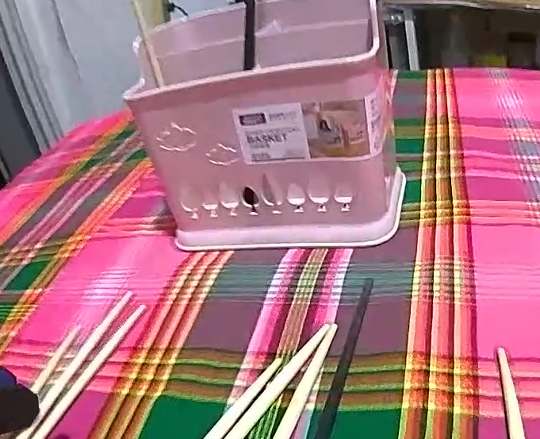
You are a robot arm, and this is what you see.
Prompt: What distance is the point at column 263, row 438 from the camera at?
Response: 181 mm

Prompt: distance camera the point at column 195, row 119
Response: 271 mm

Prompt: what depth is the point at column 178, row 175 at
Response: 297 mm

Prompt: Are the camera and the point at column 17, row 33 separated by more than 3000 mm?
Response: nope

